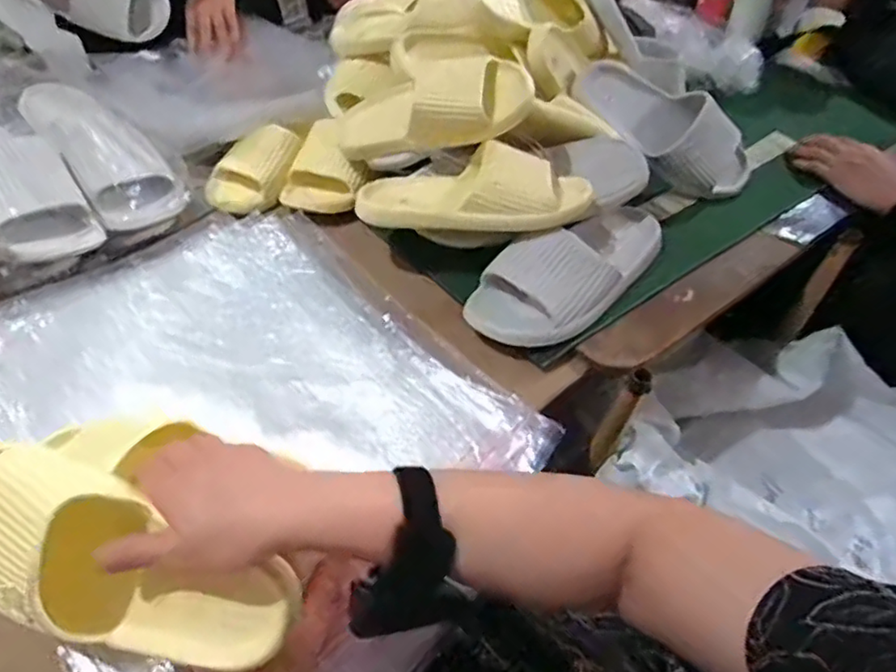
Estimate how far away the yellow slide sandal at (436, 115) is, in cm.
73.4
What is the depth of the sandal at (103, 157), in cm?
74.5
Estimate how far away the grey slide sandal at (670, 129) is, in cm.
83.4
